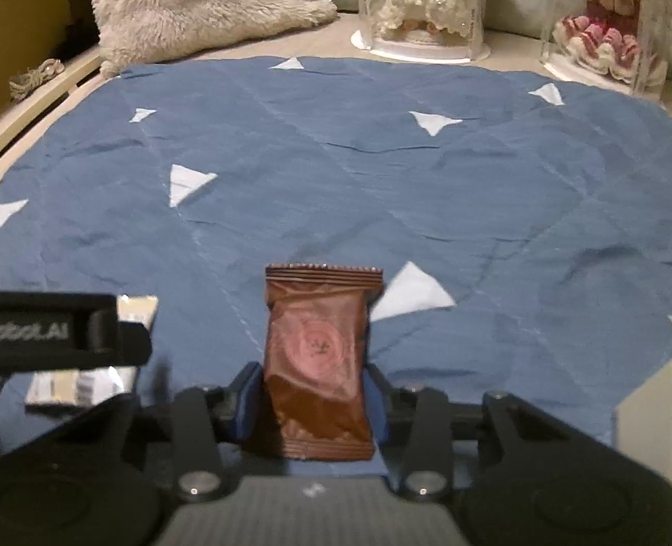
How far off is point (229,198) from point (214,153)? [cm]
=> Approx. 5.5 cm
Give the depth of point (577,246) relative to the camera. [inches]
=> Approx. 7.3 in
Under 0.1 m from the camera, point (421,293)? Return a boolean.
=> False
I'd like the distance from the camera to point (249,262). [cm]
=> Approx. 20.1 cm
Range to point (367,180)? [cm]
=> Approx. 23.5 cm
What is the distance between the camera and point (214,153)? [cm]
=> Approx. 26.3 cm
